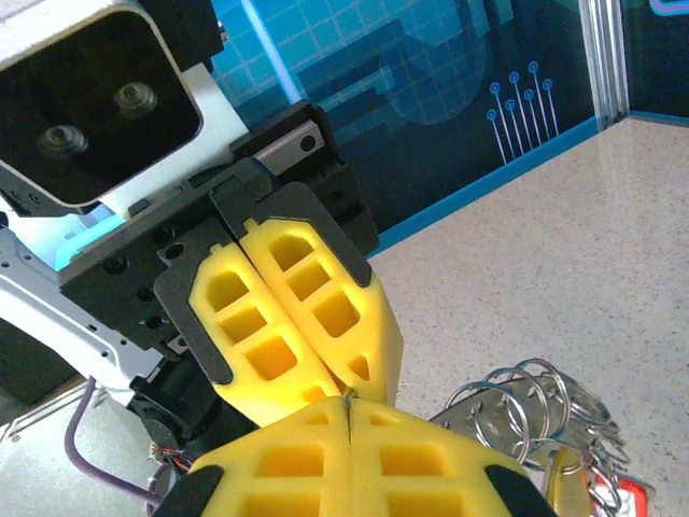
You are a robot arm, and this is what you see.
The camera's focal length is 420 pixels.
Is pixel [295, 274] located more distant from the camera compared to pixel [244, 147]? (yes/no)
no
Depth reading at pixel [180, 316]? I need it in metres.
0.113m
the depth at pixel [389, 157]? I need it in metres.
0.717m
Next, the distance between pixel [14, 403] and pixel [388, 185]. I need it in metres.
3.078m
